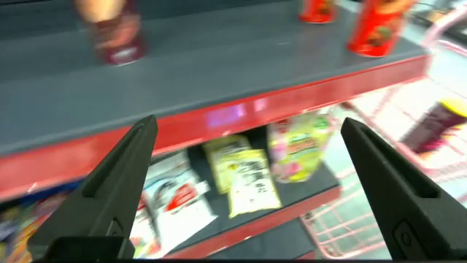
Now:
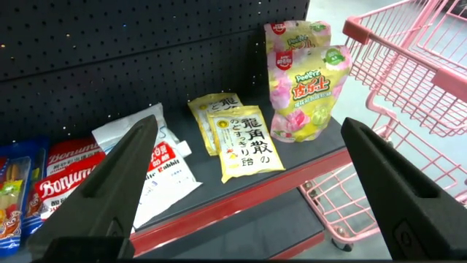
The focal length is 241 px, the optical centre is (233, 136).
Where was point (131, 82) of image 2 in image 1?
hidden
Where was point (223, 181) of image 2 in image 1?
[231, 217]
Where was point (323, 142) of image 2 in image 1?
[313, 184]
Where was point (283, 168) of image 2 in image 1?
[280, 206]
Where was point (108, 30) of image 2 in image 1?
hidden
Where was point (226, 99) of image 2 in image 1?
[236, 143]
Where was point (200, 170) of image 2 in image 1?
[215, 205]
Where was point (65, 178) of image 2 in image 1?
hidden
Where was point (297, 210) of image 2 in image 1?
[292, 231]
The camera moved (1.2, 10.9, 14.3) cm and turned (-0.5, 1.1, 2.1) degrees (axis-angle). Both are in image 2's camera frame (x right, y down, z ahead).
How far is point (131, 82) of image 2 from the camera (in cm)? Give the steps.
Same point in image 1: hidden, so can't triangulate
Estimated depth ~ 53.4 cm
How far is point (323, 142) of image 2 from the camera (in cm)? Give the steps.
Same point in image 1: (313, 184)
Lens distortion: small
Without the rotation = (313, 184) rotated by (0.5, -1.1, -2.1) degrees = (309, 179)
Parallax in y = 179 - 142 = 37 px
Pixels from centre = 179 - 136 = 43 px
Depth = (focal length * move down - pixels from centre * move ahead) / parallax = (241 * 10.9 - 43 * 14.3) / 37 = (2626.9 - 614.9) / 37 = 2012 / 37 = 54.4 cm
